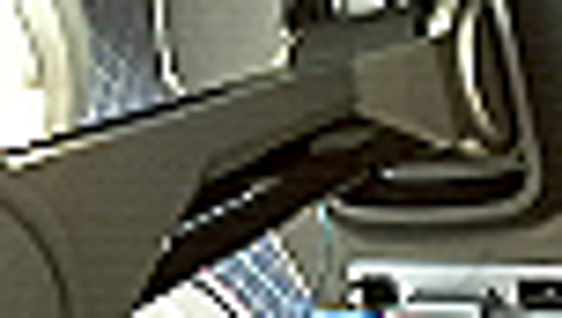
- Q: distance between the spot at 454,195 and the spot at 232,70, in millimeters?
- About 276 millimeters.
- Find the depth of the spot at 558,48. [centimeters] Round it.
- I'd estimate 45 centimeters.
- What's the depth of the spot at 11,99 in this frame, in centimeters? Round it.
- 79 centimeters from the camera.
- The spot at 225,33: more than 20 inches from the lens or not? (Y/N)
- Y
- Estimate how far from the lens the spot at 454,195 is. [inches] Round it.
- Roughly 20 inches.
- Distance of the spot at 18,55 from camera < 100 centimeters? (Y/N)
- Y
